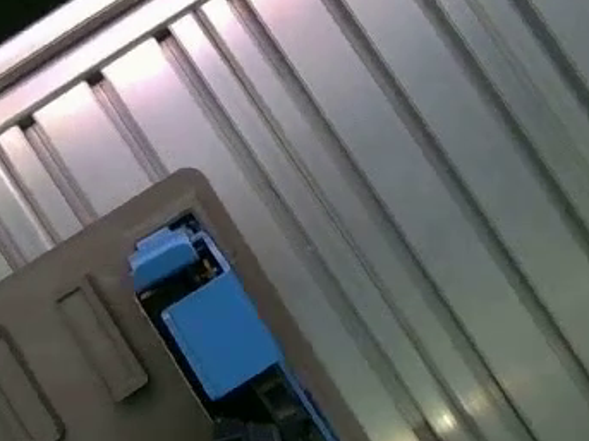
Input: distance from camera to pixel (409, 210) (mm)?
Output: 343
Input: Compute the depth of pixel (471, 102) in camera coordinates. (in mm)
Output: 346
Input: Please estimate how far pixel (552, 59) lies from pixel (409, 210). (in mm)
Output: 105
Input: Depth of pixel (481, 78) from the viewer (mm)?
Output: 348
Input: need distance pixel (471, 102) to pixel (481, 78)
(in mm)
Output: 14
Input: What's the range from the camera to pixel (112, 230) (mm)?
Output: 315
